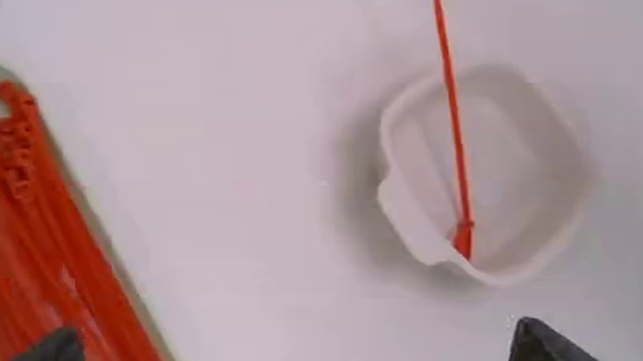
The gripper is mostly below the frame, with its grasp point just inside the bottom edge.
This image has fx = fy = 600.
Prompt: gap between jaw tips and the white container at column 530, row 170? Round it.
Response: 43 cm

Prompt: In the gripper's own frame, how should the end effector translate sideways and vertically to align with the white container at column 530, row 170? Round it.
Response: 19 cm to the right; 16 cm down

